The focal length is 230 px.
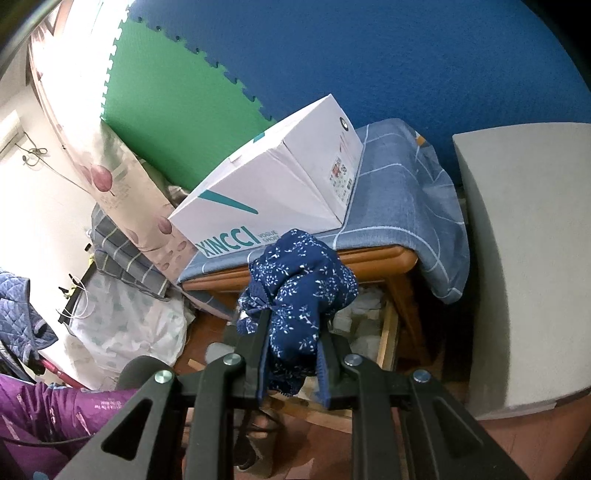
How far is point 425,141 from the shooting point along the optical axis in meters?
0.406

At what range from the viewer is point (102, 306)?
3.013 feet

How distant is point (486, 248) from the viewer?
7.76 inches

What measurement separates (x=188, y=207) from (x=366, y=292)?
327 millimetres

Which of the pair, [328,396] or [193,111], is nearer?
[328,396]

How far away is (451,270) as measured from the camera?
222 millimetres

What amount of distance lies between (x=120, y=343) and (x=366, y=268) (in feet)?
4.557

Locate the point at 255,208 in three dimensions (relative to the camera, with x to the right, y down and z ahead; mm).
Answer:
(-42, -55, 259)

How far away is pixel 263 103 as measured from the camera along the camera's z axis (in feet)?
1.624

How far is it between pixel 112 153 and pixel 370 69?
37.96 inches

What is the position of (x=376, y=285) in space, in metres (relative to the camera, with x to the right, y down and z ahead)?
(0.145, 0.052, 0.366)

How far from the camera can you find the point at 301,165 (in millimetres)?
202

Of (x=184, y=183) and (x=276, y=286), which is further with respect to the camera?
(x=184, y=183)

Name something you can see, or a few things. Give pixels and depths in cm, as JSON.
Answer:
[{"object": "white box", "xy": [273, 192], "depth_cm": 23.3}, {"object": "blue cloth", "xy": [399, 207], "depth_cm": 20.7}]

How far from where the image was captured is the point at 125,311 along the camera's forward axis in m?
1.007

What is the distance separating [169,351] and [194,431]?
1.358 m

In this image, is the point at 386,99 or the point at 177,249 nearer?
the point at 386,99

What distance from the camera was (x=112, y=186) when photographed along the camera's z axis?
67.7cm
